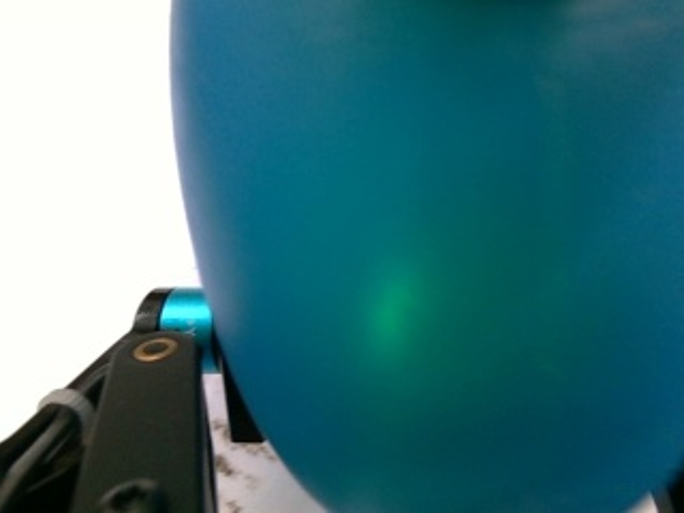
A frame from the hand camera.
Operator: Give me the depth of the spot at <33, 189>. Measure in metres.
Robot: 0.222 m
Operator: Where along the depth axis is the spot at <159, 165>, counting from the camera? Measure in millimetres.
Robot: 223 mm
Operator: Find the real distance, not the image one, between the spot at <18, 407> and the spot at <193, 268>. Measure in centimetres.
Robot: 8.6 cm
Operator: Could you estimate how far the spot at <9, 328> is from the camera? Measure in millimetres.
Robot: 201 mm
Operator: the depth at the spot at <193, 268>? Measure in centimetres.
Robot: 20.6 cm
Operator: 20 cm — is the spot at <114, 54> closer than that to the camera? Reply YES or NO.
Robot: NO
